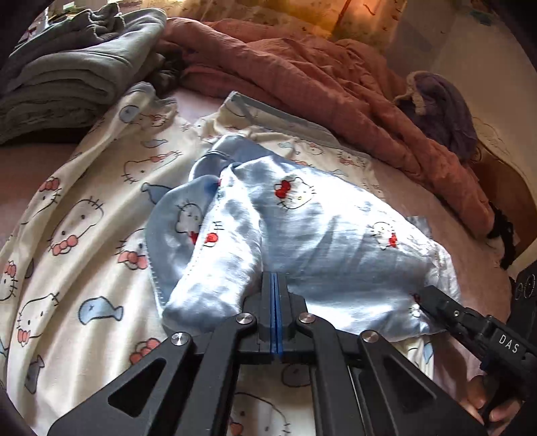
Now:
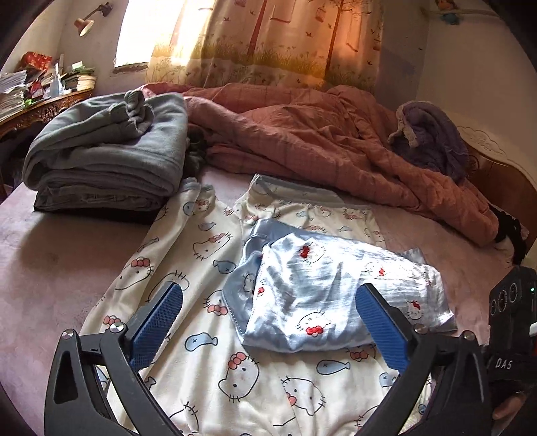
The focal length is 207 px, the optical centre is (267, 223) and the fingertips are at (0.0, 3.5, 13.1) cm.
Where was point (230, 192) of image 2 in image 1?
[199, 112]
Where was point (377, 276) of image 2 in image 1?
[386, 247]
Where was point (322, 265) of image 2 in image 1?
[305, 216]
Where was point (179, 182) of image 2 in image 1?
[126, 86]
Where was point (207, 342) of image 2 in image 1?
[106, 314]
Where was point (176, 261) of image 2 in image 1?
[96, 184]
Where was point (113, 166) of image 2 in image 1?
[54, 73]
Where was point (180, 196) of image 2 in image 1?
[121, 99]
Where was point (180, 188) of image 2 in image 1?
[125, 92]
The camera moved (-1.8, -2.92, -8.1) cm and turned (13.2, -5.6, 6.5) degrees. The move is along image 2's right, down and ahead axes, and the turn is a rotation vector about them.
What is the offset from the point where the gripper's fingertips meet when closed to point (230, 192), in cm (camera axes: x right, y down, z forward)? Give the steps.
Same point in image 1: (199, 112)
Lens distortion: too large to triangulate
Depth ≈ 37.0 cm
Right of the camera ≈ -6.7 cm
Down from the camera ≈ -5.8 cm
From the fingertips = (right, down, depth) - fingertips = (-6.7, -5.8, 37.0) - (0.0, 3.5, 13.1) = (-6.7, -9.3, 23.9) cm
Would closing now pinch that exact spot? no
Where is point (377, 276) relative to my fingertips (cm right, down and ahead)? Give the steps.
Same point in image 1: (386, 247)
Lens distortion: too large to triangulate
Depth ≈ 20.2 cm
Right of the camera ≈ 12.3 cm
Down from the camera ≈ 5.9 cm
From the fingertips = (right, down, depth) - fingertips = (12.3, 5.9, 20.2) - (0.0, 3.5, 13.1) = (12.3, 2.4, 7.1) cm
Would closing now pinch that exact spot? no
